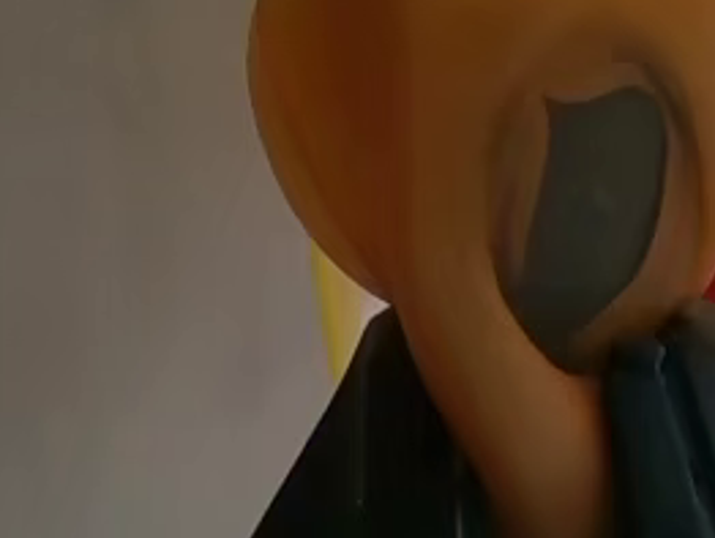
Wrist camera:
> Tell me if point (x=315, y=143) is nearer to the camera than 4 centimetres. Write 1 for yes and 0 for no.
0
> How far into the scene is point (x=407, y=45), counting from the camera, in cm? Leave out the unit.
6.3
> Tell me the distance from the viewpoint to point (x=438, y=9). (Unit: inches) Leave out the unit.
2.5
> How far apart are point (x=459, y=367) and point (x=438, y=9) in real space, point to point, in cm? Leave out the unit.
2.1
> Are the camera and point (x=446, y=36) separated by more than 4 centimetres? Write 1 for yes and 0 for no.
1
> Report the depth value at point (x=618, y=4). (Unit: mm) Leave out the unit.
67
